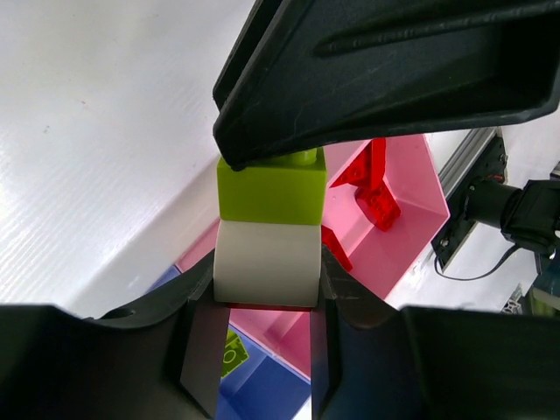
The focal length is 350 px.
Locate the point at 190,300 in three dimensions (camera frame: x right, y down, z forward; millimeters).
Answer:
(-22, 21, 84)

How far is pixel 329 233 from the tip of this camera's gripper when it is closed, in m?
0.19

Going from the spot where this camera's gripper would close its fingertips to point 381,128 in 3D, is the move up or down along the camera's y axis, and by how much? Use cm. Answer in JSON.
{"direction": "up", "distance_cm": 3.7}

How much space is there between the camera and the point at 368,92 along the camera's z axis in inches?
3.22

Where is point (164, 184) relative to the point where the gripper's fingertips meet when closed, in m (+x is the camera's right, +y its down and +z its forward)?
(-0.078, -0.038, 0.103)

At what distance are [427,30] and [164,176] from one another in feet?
0.70

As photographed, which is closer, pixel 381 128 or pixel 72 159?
pixel 381 128

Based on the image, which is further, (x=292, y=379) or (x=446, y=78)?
(x=292, y=379)

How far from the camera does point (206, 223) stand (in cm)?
28.3

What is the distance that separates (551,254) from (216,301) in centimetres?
46.8

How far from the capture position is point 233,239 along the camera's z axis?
0.10m

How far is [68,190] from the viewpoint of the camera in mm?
217

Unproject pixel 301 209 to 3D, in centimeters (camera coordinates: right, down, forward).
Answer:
(0.7, -0.1, 10.5)

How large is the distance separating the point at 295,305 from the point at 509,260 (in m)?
0.80

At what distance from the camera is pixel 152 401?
0.06 meters

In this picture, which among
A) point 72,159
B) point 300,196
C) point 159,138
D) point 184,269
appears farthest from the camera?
point 184,269

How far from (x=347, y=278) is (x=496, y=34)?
0.233ft

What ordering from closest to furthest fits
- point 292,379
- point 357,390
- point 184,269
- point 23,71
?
point 357,390
point 23,71
point 184,269
point 292,379

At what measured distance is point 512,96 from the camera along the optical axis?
0.259ft

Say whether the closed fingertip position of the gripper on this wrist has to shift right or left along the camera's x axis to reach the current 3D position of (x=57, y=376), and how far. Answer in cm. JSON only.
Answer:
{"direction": "left", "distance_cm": 1.8}

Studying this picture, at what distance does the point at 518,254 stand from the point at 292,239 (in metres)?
0.84

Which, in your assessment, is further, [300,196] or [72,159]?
[72,159]

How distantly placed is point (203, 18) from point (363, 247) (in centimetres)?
27.9

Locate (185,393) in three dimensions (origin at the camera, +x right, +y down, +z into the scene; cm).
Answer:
(-2.1, 4.0, 7.6)

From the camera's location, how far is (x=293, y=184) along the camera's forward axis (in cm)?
10.0

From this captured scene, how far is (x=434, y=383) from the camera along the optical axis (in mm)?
33

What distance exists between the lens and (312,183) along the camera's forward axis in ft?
0.33
